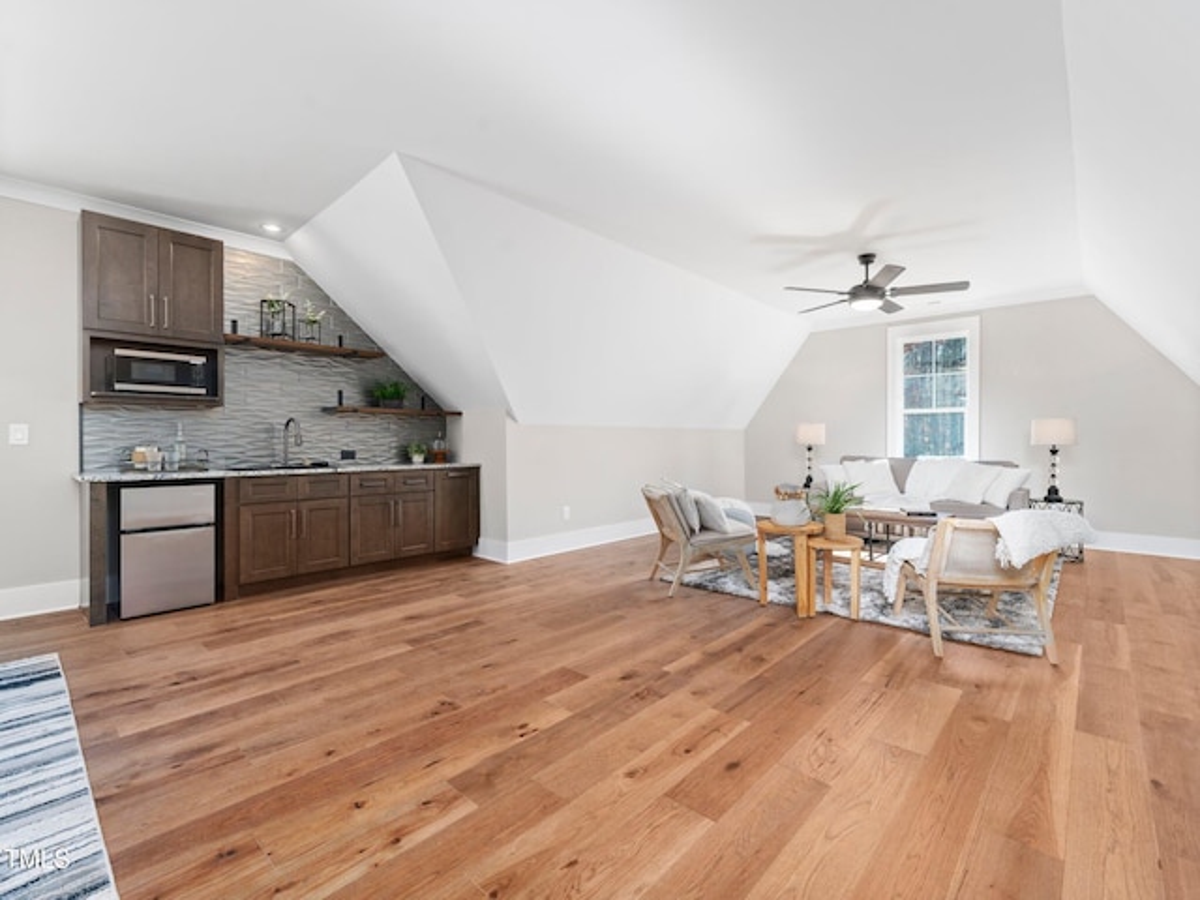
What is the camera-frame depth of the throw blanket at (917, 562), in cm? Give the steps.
Edge pixels: (907, 537), (893, 603)
Physical size across the view ≈ 40.3 cm
Size in pixels = √((907 - 893)² + (603 - 537)²) = 67 px
Focal length ≈ 570 px
Depth = focal length × physical size / size in pixels = 570 × 40.3 / 67 = 342.9 cm
